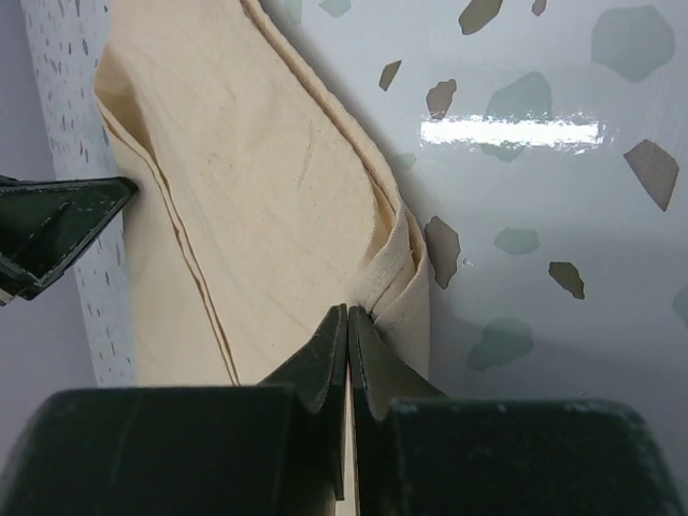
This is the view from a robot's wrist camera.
Is the separation between point [374, 166] and the camera under 50 millimetres? Yes or no? -> No
Tell me if point [349, 219] is beyond 80 millimetres from the camera. Yes or no? -> Yes
Which has the larger depth value, point [275, 154] or point [30, 146]? -> The farther one is point [30, 146].
What's the distance to point [352, 114] from the camera position, in millimeters? -> 139 millimetres, roughly.
Depth reading at point [186, 295], in millimeters? -> Approximately 272 millimetres.
